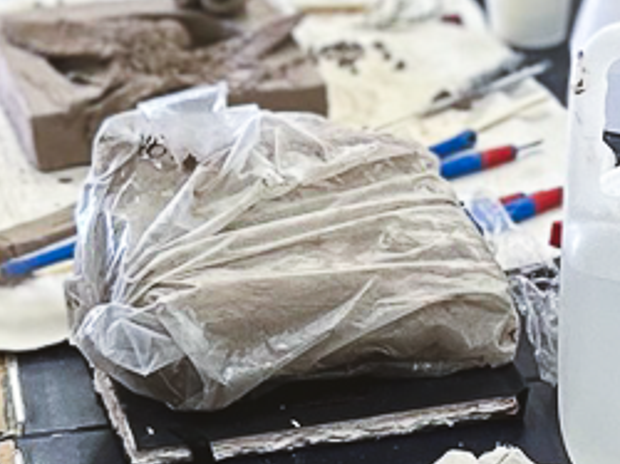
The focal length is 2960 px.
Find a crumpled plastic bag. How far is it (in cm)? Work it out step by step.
Pixel: (271, 256)
Edge pixels: (78, 227), (504, 281)
Apparent span = √((504 − 78)² + (281 − 227)²) = 429 px
True span ≈ 23.6 cm
Depth = focal length × true span ÷ apparent span = 2960 × 23.6 ÷ 429 = 162.8 cm
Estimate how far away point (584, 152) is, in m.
1.493
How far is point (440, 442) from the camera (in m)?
1.631
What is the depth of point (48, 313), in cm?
173.6
